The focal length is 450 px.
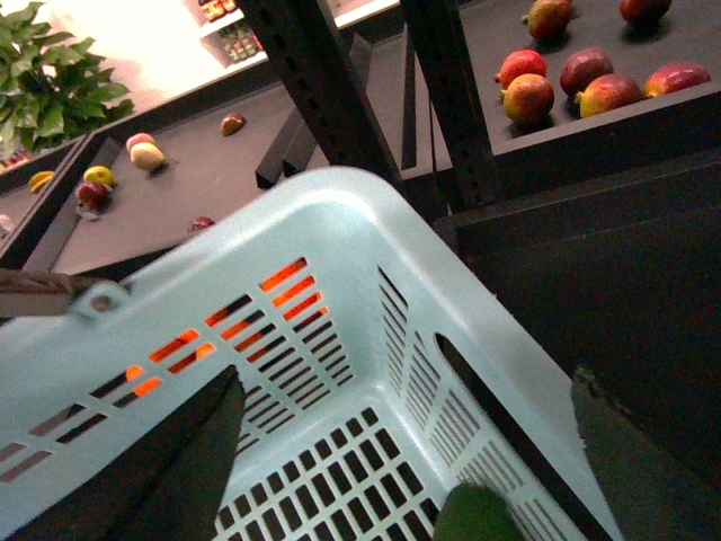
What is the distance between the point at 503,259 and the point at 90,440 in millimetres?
520

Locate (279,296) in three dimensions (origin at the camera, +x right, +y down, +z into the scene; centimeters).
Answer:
(-4.1, 1.1, 22.7)

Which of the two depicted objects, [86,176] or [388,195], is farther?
[86,176]

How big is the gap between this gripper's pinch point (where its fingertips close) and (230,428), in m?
0.037

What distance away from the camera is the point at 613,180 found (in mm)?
540

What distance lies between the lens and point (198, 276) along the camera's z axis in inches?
7.45

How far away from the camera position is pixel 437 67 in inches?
19.81

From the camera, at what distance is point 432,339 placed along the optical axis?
0.612 ft

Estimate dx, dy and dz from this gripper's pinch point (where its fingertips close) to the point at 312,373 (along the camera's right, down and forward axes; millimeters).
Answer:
(-40, 41, 193)

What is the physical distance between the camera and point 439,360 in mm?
191

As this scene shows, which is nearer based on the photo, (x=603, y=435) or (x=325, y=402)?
(x=603, y=435)

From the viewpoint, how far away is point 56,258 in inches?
41.86

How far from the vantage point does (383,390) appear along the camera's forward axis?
13.04 inches

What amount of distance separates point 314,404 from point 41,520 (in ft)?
0.886

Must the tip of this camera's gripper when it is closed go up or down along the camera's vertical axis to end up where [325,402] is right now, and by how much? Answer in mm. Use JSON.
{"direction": "down", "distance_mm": 71}

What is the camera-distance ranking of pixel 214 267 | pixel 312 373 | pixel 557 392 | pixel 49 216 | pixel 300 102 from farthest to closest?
pixel 49 216
pixel 300 102
pixel 312 373
pixel 214 267
pixel 557 392

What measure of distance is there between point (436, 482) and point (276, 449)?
0.921 feet

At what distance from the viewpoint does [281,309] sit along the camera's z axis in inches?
8.98

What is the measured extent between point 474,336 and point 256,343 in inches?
5.15

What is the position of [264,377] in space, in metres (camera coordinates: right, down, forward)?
(-0.057, 0.060, 0.265)

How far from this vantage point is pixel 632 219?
55.2 cm

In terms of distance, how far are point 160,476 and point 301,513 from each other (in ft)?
0.904

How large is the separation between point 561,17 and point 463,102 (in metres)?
0.509

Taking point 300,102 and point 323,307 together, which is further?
point 300,102

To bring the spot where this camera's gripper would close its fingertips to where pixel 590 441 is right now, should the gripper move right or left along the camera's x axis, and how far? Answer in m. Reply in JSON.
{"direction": "right", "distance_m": 0.039}

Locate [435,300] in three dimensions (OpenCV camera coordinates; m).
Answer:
(0.027, 0.009, 0.162)

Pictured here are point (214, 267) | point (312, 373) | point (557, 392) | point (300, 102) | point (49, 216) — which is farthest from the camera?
point (49, 216)
